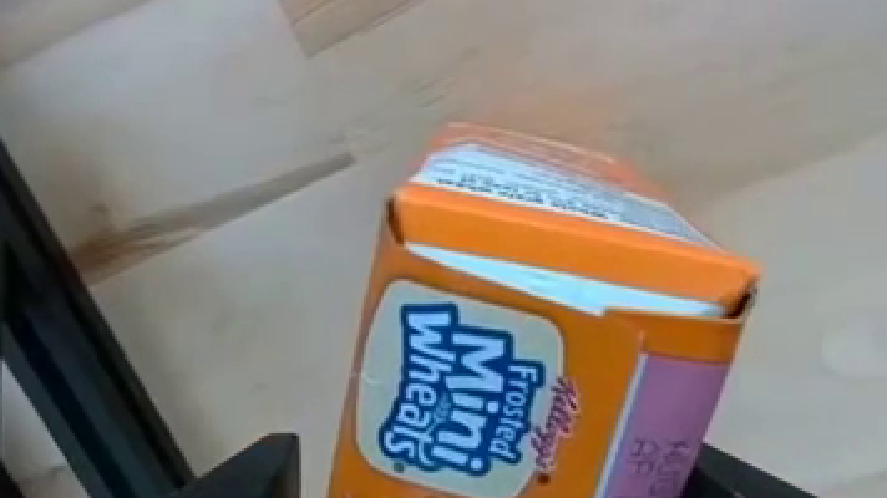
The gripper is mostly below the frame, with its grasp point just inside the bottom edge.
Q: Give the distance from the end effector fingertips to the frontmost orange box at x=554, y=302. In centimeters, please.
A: Approximately 2.9 centimeters
